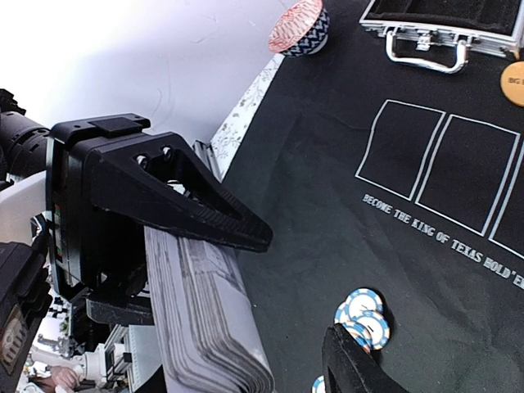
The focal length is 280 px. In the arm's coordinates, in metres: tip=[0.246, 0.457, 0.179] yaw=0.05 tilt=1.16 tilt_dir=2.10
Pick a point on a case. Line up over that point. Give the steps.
Case: pixel (395, 18)
Where the gripper would land: (267, 337)
Error right in the image ≈ 0.094 m
Error up in the image ≈ 0.300 m
Image right, in the arm's axes = (cos(yaw), sin(yaw)) = (cos(0.05), sin(0.05)) = (0.999, 0.050)
Image up, in the arm's axes = (-sin(yaw), cos(yaw)) = (-0.050, 0.999)
Move = error right * image right + error up * image up = 0.094 * (0.999, 0.050) + 0.300 * (-0.050, 0.999) = (0.079, 0.304) m
Goal = tip + move = (0.246, 0.457) + (0.079, 0.304) = (0.325, 0.761) m
Distance to move = sqrt(0.079^2 + 0.304^2) = 0.314 m
Lined up before the move (within 0.02 m)? 0.314 >= 0.02, so no
